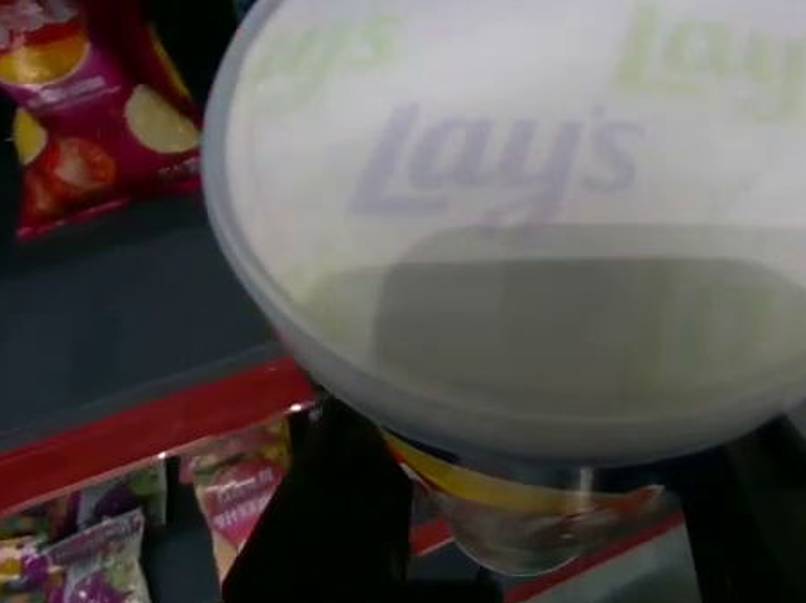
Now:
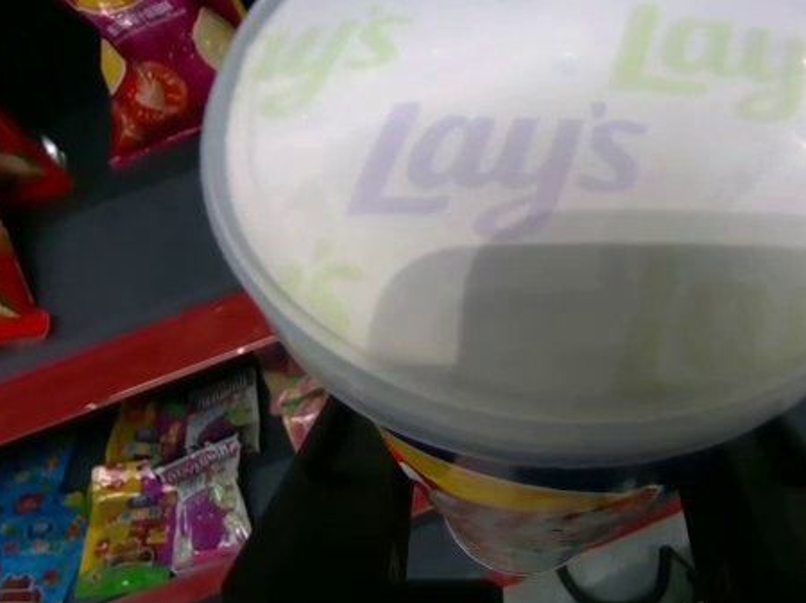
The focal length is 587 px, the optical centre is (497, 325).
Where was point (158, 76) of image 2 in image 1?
[84, 152]
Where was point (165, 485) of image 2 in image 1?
[51, 566]
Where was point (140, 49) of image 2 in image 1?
[65, 124]
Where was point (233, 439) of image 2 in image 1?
[136, 512]
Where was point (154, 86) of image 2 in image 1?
[78, 162]
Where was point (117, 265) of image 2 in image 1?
[24, 358]
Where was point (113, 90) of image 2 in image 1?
[28, 160]
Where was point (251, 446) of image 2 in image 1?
[157, 518]
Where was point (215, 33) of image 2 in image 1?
[151, 109]
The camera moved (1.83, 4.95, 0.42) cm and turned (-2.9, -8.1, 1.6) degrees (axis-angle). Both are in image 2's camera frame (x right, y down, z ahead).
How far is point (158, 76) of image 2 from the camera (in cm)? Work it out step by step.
Same point in image 1: (84, 152)
Lens distortion: small
Corrected for the turn = (84, 152) rotated by (2.9, 8.1, -1.6) degrees = (188, 145)
Parallax in y = 145 - 76 = 69 px
Pixels from centre = 145 - 325 = -180 px
Depth = (focal length * move down - pixels from centre * move ahead) / parallax = (587 * 4.95 - (-180) * 0.42) / 69 = (2905.65 - (-75.6)) / 69 = 2981.25 / 69 = 43.2 cm
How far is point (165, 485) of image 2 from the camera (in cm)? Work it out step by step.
Same point in image 1: (51, 566)
Lens distortion: too large to triangulate
Estimated depth: about 72.9 cm
